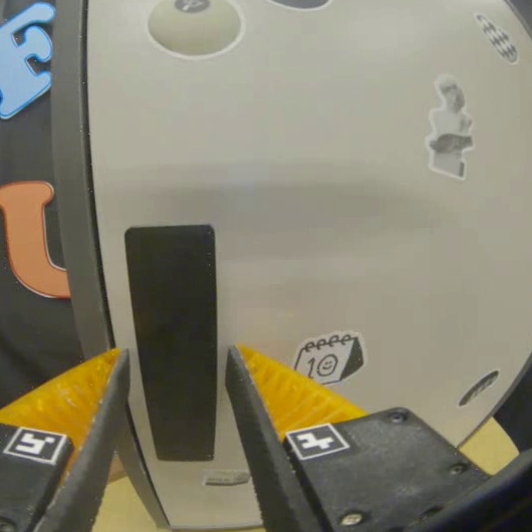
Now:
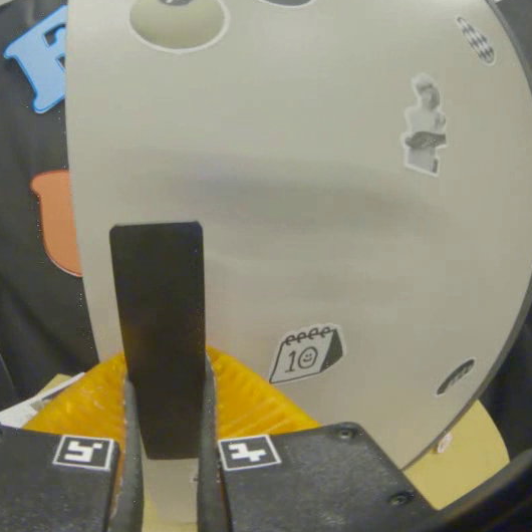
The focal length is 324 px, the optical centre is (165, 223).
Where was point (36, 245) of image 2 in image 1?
[1, 262]
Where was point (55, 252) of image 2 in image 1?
[22, 269]
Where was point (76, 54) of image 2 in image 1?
moved
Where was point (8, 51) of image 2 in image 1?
out of view
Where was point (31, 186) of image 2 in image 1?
out of view
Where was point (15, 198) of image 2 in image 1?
out of view
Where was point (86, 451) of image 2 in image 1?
on the gripper
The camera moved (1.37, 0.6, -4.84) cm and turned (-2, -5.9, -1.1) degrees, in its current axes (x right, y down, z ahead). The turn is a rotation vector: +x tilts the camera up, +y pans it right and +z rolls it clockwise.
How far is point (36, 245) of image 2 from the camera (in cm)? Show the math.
Same point in image 1: (1, 262)
Lens distortion: too large to triangulate
Estimated depth: about 62.2 cm
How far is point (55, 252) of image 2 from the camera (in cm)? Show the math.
Same point in image 1: (22, 269)
Lens distortion: too large to triangulate
Estimated depth: about 59.9 cm
